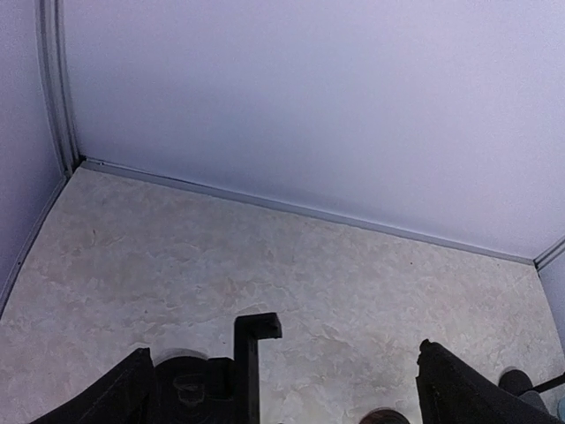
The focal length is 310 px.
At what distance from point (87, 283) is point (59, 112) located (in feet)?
0.87

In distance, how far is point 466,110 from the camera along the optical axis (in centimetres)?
39.7

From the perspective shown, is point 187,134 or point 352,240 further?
point 352,240

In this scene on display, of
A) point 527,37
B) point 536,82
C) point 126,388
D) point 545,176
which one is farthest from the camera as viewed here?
point 545,176

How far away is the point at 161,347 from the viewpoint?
32.9 cm

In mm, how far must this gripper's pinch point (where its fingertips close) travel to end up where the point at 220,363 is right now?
78

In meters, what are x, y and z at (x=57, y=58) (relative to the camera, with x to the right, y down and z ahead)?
(-0.322, -0.219, 0.325)

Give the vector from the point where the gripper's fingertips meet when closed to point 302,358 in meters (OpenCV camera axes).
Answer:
(0.023, 0.137, 0.278)

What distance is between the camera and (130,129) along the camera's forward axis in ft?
1.45

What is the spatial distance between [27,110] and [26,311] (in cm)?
27.3

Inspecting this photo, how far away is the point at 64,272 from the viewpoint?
341 millimetres

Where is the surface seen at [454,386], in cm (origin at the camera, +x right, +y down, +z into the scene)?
(4.8, 4.9, 6.9)

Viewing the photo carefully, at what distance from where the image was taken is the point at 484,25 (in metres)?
0.30

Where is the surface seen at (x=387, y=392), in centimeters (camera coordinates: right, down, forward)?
(14.5, 24.9, 36.7)

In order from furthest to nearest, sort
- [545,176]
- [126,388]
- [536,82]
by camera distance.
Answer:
1. [545,176]
2. [536,82]
3. [126,388]

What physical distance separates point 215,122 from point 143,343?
31.5cm

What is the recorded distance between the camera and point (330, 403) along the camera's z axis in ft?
1.12

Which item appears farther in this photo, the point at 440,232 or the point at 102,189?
the point at 440,232

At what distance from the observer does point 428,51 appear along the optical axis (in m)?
0.34

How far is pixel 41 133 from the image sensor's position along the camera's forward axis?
367 millimetres

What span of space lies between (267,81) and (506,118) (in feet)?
1.25

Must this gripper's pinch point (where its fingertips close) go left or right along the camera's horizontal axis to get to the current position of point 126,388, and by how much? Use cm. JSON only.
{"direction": "left", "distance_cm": 4.7}

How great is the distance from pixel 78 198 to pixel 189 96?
23.7 centimetres

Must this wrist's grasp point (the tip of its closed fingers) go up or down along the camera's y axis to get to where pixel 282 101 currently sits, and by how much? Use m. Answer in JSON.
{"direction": "up", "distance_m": 0.202}

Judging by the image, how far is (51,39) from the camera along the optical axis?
29.9cm

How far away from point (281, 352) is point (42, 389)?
0.30 meters

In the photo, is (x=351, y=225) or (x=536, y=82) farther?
(x=351, y=225)
